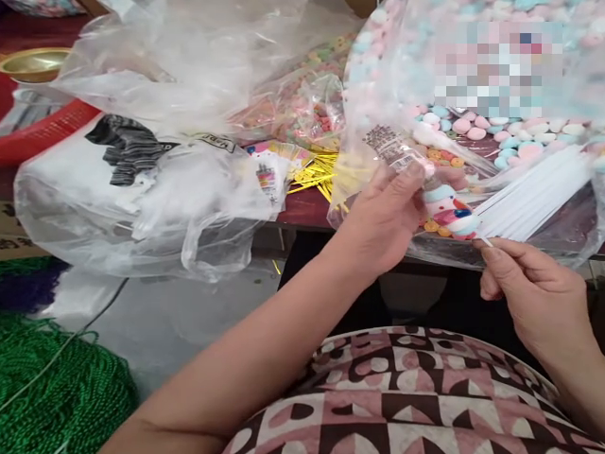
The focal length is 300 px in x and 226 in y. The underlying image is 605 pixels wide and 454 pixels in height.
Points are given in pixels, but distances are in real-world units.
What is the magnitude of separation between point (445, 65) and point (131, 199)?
48.7 cm

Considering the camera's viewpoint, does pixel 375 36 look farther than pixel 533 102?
Yes

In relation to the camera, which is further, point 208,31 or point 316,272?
point 208,31

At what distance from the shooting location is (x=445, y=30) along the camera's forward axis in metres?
0.33

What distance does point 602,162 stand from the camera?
0.823 ft

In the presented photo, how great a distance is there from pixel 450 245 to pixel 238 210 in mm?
258

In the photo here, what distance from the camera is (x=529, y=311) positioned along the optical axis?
21.2 cm

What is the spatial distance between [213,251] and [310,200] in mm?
138

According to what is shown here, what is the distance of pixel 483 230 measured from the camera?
1.015ft

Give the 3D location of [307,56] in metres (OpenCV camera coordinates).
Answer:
(0.003, -0.367, 0.435)

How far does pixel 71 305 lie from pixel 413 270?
1.13m

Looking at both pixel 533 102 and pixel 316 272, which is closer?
pixel 316 272

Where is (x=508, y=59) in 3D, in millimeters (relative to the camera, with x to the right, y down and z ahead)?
(262, -285, 293)

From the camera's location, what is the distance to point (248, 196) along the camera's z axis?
410 mm

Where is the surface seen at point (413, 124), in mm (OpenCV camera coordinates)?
(154, -191, 374)

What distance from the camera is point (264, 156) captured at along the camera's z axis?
0.42m

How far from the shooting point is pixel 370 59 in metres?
0.37

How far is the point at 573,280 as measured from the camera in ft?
0.67

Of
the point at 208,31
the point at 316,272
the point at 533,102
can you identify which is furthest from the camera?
the point at 208,31

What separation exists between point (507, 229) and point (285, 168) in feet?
0.97

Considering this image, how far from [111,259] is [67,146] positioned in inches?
8.68

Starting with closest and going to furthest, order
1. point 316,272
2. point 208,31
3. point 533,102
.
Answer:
point 316,272
point 533,102
point 208,31

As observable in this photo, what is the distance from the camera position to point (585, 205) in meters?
0.28
